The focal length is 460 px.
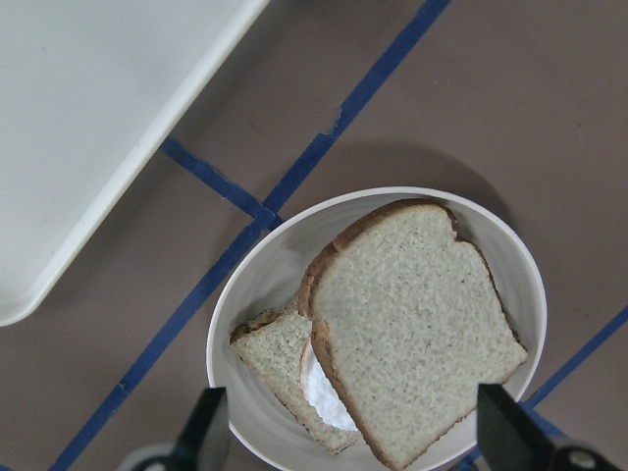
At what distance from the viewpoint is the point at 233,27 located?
0.698ft

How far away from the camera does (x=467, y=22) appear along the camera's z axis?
0.229 meters

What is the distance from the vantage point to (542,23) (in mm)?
234

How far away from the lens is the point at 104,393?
27.9 cm

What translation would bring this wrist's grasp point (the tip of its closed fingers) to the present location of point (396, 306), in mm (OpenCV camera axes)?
(30, -21, 77)

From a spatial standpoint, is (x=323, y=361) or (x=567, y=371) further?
(x=567, y=371)

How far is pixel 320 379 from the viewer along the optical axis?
10.40 inches

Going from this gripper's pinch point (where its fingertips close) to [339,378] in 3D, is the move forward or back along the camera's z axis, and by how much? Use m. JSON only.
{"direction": "forward", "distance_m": 0.076}

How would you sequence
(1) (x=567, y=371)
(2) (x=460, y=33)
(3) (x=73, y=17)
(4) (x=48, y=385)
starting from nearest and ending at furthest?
(3) (x=73, y=17) → (2) (x=460, y=33) → (4) (x=48, y=385) → (1) (x=567, y=371)

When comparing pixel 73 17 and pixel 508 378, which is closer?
pixel 73 17

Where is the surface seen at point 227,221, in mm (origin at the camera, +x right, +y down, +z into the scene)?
(-49, -8, 250)

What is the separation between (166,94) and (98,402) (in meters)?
0.192

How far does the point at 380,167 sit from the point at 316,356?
107 millimetres

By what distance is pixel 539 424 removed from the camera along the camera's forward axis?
1.098 feet

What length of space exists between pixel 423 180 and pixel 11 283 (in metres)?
0.231

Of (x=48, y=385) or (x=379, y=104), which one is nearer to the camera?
(x=379, y=104)

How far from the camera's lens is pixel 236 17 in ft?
0.696

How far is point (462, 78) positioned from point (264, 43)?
0.104 m

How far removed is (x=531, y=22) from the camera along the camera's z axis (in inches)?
9.18

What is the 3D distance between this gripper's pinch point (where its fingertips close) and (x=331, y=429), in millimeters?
140

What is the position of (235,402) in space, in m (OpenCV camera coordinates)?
(-0.048, 0.098, 0.268)

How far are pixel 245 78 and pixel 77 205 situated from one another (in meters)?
0.108

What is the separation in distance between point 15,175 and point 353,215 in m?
0.173

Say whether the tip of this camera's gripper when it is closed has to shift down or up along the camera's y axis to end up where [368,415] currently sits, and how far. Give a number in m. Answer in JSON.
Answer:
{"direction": "down", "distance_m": 0.039}

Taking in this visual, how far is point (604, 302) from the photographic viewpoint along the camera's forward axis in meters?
0.303

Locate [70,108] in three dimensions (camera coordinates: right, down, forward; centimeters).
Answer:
(-11.8, -6.1, 21.8)

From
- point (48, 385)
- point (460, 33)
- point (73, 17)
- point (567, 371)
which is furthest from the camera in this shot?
point (567, 371)
